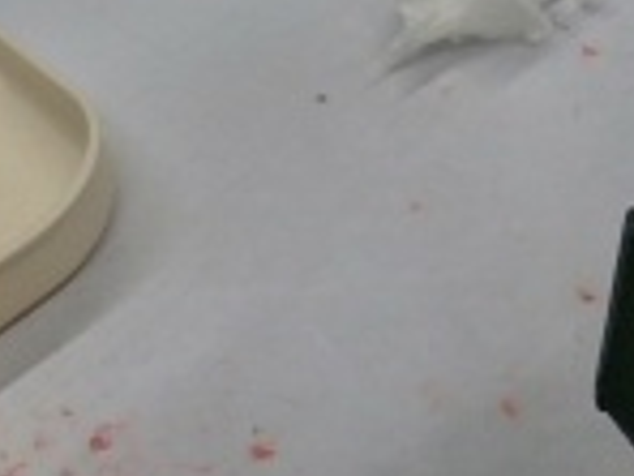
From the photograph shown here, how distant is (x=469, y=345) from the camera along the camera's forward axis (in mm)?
179

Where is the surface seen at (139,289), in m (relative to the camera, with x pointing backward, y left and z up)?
(-0.201, 0.039, -0.011)

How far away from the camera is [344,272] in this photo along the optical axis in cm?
19.6

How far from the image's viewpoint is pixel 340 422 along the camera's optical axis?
0.172 meters

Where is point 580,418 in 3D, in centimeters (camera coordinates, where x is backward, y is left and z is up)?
(-16.6, -4.6, -3.2)

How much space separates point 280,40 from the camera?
25.1cm

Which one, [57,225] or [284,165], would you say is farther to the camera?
[284,165]

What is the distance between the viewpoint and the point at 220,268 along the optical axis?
0.661 feet

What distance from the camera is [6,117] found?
246 millimetres

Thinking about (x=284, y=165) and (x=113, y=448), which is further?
(x=284, y=165)

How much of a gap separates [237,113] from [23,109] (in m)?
0.058

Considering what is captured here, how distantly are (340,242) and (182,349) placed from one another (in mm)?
41

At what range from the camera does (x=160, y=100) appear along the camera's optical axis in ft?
0.795

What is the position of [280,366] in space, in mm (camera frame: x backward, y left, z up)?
(-182, 7, -25)

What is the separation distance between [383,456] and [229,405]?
32 millimetres

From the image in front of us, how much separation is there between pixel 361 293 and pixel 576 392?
0.046 m

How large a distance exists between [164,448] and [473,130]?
0.100 meters

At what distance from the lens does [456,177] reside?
0.208 metres

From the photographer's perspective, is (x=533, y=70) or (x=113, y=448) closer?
(x=113, y=448)

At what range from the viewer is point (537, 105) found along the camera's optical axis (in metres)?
0.220

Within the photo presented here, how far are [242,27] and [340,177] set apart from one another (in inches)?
2.64
